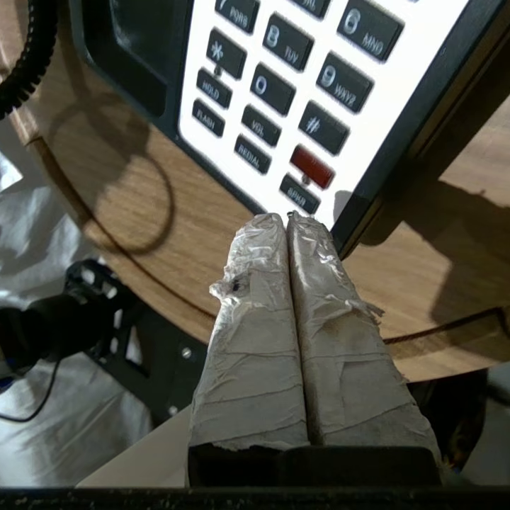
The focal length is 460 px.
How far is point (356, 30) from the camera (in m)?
0.107
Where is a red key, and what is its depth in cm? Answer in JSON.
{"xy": [304, 160], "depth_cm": 13.7}
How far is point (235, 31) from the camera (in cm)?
13.1
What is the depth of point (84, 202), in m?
0.313
